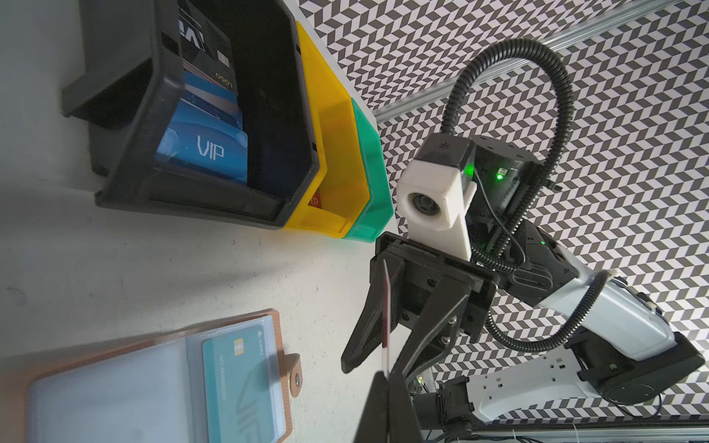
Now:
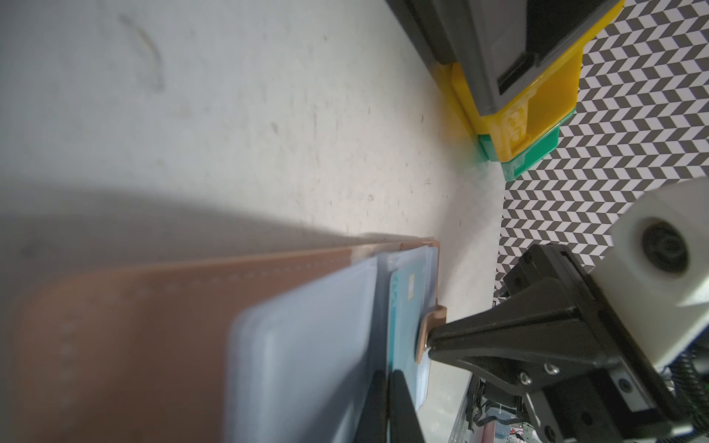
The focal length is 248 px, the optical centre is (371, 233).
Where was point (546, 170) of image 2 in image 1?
hidden
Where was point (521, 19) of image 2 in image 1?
[247, 194]
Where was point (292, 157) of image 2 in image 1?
[98, 302]
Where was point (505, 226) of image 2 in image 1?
hidden
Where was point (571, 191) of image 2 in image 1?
hidden
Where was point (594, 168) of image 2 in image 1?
hidden
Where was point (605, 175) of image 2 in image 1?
hidden
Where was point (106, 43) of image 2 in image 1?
out of view
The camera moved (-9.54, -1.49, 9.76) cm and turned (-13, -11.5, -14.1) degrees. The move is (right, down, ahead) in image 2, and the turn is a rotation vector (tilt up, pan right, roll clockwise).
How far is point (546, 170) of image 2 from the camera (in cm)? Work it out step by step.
Same point in image 1: hidden, so can't triangulate
Depth by eye ≈ 66.7 cm
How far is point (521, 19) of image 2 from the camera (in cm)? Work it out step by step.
Same point in image 1: (247, 194)
Lens distortion: small, but non-square pixels can throw off triangulation
Depth by eye ≈ 9.0 cm
